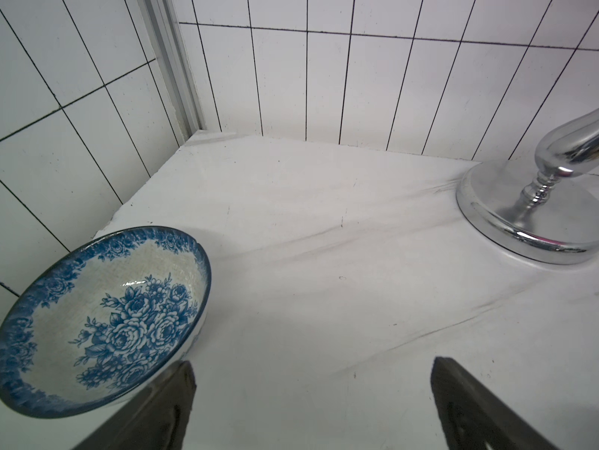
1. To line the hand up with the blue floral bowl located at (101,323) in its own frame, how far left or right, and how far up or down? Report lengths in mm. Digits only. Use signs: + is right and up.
[-153, -60]
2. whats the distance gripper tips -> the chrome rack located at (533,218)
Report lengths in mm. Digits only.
289
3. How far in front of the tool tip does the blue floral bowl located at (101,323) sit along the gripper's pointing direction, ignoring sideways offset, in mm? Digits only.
77
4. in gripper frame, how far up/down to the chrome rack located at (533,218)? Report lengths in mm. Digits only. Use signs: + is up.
-21
